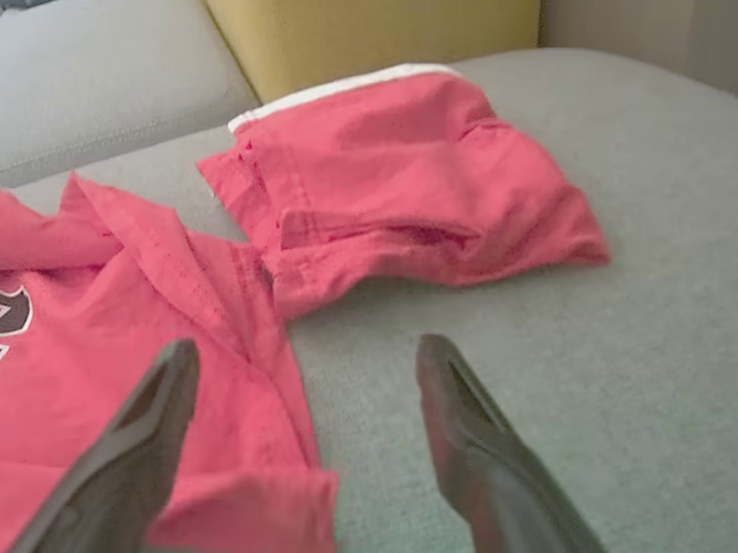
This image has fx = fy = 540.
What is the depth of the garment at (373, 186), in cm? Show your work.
Real span ≈ 15.7 cm
Edges: (230, 212), (550, 156)
Span in the image = √((550 − 230)² + (212 − 156)²) = 325 px
Depth = focal length × real span ÷ span in the image = 540 × 15.7 ÷ 325 = 26.1 cm
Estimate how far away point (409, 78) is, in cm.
31.0
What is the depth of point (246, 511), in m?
0.16
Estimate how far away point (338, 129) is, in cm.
27.3
